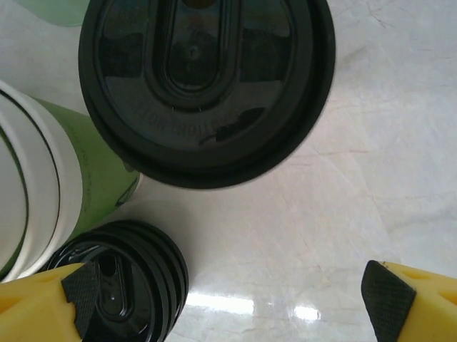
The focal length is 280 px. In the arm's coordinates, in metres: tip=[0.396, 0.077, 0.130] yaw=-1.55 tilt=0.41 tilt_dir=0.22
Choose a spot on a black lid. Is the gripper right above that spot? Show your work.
Black lid: pixel (207, 85)
Going straight down, the gripper lands at: (242, 209)
Gap right in the image ≈ -0.006 m
Gap up in the image ≈ 0.061 m
Image right, in the arm's axes = (cos(yaw), sin(yaw)) = (cos(-1.55), sin(-1.55)) = (0.021, -1.000)
Image up, in the arm's axes = (-sin(yaw), cos(yaw)) = (1.000, 0.021)
Move = gap right * image right + gap up * image up = -0.006 * (0.021, -1.000) + 0.061 * (1.000, 0.021) = (0.061, 0.007) m
Target = tip + move = (0.396, 0.077) + (0.061, 0.007) = (0.457, 0.084) m
Length of the move = sqrt(0.061^2 + 0.007^2) = 0.061 m
Lined up (within 0.02 m)? 0.061 >= 0.02, so no
